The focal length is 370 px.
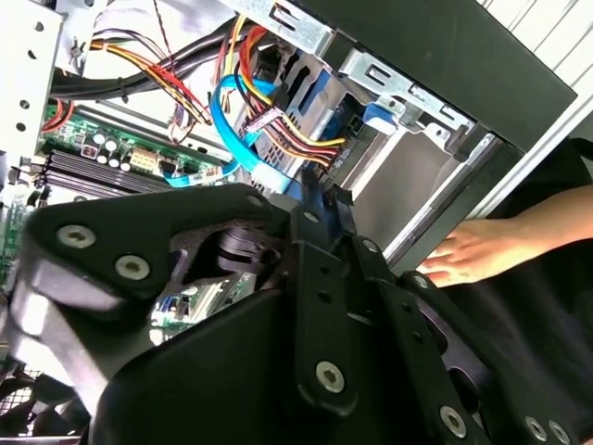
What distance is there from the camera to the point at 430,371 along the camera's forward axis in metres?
0.076

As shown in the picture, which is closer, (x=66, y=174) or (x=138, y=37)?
(x=138, y=37)

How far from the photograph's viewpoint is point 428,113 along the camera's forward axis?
19.3cm

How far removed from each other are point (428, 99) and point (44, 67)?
159 mm

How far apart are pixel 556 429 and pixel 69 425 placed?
380mm

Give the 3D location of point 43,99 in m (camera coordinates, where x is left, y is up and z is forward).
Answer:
(0.097, 0.046, 0.139)

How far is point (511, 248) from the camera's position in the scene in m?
0.481

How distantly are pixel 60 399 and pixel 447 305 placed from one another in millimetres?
361

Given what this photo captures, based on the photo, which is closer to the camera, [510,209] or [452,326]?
[452,326]

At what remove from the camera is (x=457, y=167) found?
0.205 metres

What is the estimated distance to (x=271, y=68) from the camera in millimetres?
268

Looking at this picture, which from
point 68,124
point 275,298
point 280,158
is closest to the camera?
point 275,298

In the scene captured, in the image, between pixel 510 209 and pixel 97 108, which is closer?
pixel 97 108

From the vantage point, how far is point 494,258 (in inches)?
18.82

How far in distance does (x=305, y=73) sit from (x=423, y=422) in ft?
0.698

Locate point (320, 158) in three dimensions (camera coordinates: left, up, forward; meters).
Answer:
(-0.013, 0.032, 0.191)

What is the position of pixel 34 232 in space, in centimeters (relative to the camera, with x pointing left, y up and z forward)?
(4.7, -0.2, 6.5)

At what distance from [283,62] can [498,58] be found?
0.488 feet

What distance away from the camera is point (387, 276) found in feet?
0.376

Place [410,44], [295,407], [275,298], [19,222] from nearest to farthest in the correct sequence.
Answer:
[295,407] < [275,298] < [410,44] < [19,222]

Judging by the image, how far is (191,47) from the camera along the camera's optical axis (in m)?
0.231

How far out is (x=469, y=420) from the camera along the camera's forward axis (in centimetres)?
6.8

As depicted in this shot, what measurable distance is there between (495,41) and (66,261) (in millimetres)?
176
